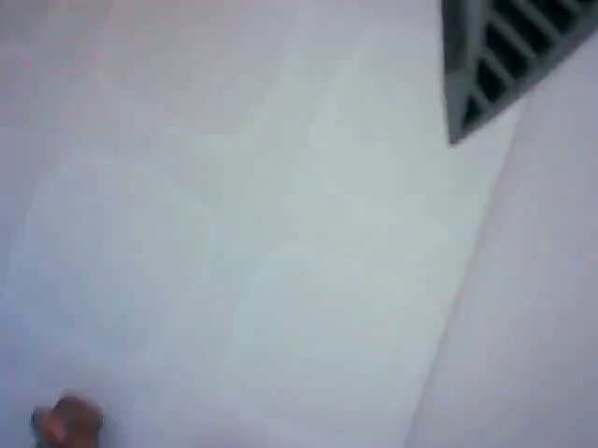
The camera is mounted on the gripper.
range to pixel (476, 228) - 10.5 in
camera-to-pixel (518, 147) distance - 10.4 in
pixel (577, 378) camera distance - 10.4 in
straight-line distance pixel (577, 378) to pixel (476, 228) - 4.4 in
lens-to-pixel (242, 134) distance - 10.8 in
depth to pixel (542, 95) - 10.5 in
